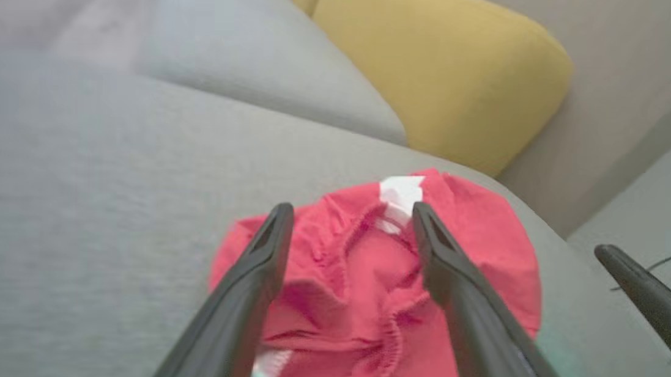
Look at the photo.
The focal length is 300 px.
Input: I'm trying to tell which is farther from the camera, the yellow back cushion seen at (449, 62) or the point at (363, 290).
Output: the yellow back cushion seen at (449, 62)
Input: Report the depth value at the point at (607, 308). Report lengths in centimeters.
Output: 38.5 cm
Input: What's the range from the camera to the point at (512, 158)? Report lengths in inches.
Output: 33.6 in
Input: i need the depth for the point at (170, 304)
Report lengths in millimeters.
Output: 149 mm
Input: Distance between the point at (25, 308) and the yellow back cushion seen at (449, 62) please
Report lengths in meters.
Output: 0.803 m
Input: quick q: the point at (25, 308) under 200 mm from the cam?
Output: yep
